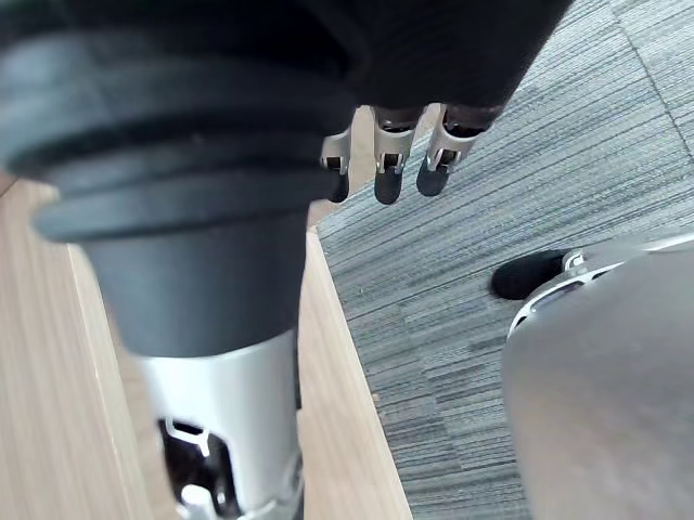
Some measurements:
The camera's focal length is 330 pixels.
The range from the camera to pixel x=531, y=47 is 3 in.
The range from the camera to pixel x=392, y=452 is 25 in.
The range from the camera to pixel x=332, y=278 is 27 in.
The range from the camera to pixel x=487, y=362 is 22 in.
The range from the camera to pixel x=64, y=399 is 11 in.
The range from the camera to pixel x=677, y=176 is 18 in.
